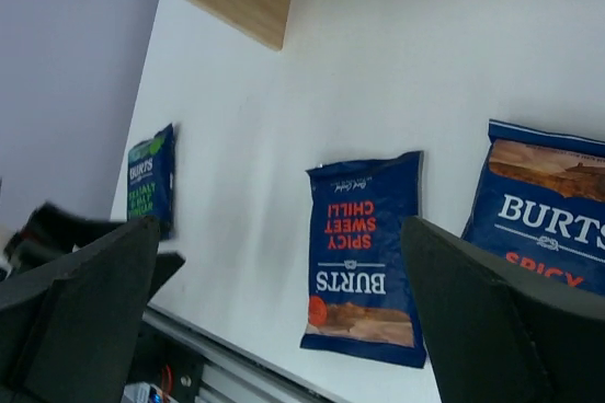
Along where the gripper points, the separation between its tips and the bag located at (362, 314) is 0.073 m.
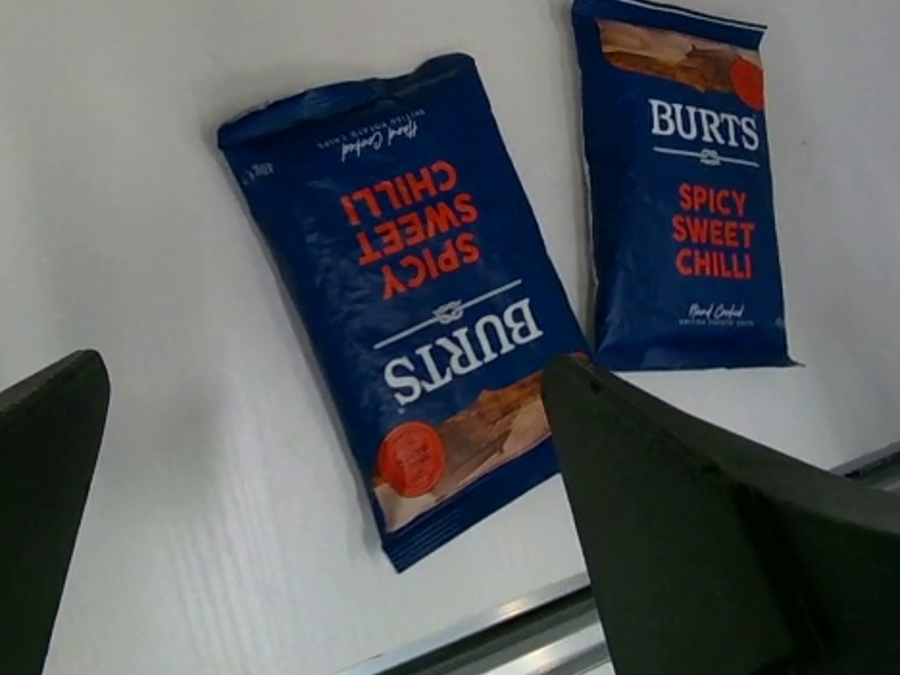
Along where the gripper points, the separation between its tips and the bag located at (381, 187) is 0.152 m.
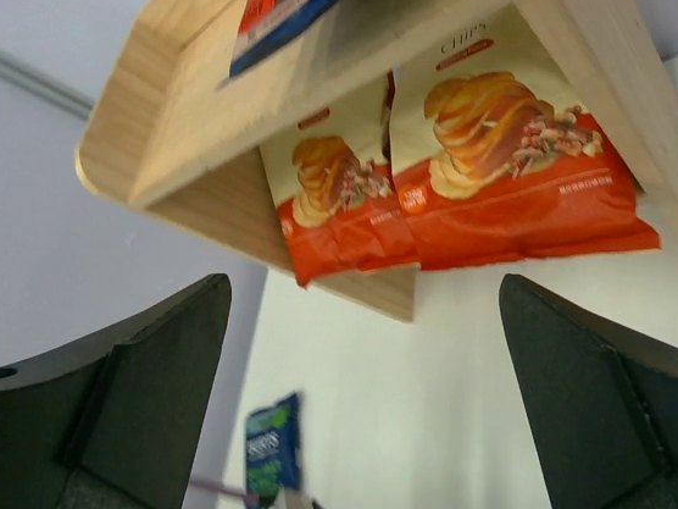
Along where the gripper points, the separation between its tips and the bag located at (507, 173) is 0.174 m.
